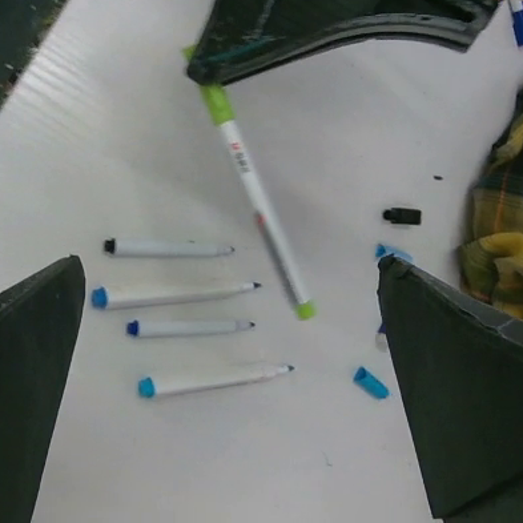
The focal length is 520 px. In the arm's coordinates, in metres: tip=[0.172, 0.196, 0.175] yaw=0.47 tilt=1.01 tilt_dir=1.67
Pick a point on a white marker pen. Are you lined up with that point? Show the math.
White marker pen: at (144, 326)
Where the gripper would land if lowered vertically: (85, 239)
Error right in the picture ≈ 0.032 m
Error up in the picture ≈ -0.051 m
Picture right, in the arm's axes = (cos(yaw), sin(yaw)) = (cos(0.47), sin(0.47)) = (0.892, 0.453)
Picture up, in the arm's axes = (-sin(yaw), cos(yaw)) = (-0.453, 0.892)
Move = error right × picture right + error up × picture up = 0.032 × (0.892, 0.453) + (-0.051) × (-0.453, 0.892) = (0.052, -0.031) m
Target = tip + move = (0.172, 0.196) + (0.052, -0.031) = (0.224, 0.165) m
Length of the move = √(0.052² + (-0.031)²) = 0.061 m
Lined up (within 0.02 m)? 0.061 ≥ 0.02, so no
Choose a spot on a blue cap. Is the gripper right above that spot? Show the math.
Blue cap: at (365, 379)
Where the gripper would land if lowered vertically: (85, 239)
Error right in the picture ≈ 0.205 m
Error up in the picture ≈ -0.110 m
Picture right, in the arm's axes = (cos(yaw), sin(yaw)) = (cos(0.47), sin(0.47)) = (0.892, 0.453)
Picture up, in the arm's axes = (-sin(yaw), cos(yaw)) = (-0.453, 0.892)
Move = error right × picture right + error up × picture up = 0.205 × (0.892, 0.453) + (-0.110) × (-0.453, 0.892) = (0.233, -0.005) m
Target = tip + move = (0.172, 0.196) + (0.233, -0.005) = (0.405, 0.191) m
Length of the move = √(0.233² + (-0.005)²) = 0.233 m
Lined up (within 0.02 m)? 0.233 ≥ 0.02, so no
